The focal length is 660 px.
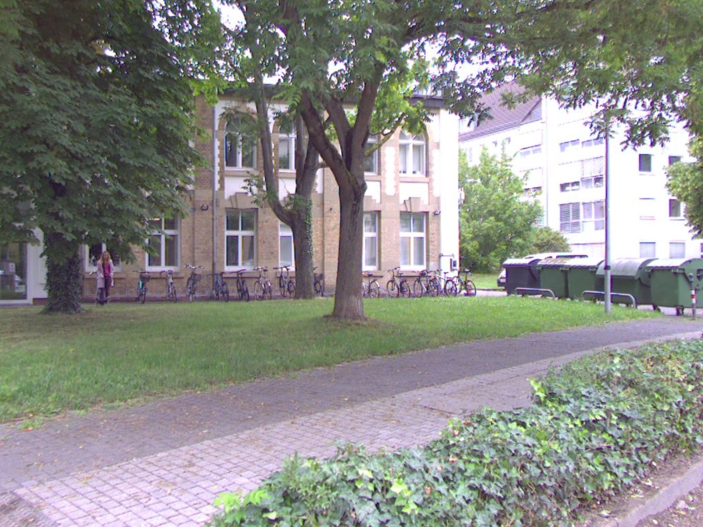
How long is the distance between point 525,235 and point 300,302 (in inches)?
1122

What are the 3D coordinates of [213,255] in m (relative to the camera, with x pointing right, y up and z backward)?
(-4.98, 0.28, -23.53)

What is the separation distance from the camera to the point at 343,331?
10802mm

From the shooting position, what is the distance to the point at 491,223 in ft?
136

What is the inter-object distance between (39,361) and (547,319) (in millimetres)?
9894

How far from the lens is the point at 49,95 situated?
10704 millimetres

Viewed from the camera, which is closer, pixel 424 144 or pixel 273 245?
pixel 273 245

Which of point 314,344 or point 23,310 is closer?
point 314,344

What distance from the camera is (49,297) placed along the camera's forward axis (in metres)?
15.1

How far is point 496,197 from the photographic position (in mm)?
41853

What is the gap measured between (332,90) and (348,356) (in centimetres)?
501

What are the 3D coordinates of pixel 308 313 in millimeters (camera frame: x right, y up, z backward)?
(-956, -1036, -14226)

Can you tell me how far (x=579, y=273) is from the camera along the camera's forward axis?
69.6ft

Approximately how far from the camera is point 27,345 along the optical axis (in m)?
9.23

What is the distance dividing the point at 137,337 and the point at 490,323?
693cm

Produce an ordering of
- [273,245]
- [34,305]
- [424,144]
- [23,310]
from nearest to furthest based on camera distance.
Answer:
[23,310] → [34,305] → [273,245] → [424,144]

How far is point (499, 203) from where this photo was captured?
4183 centimetres

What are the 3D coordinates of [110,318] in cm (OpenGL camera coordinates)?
(-515, -115, -1364)

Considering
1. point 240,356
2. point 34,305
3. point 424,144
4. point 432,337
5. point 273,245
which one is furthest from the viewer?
point 424,144

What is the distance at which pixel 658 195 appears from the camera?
5077 centimetres

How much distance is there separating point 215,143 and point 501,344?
53.3ft

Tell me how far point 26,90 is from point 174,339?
4220 mm
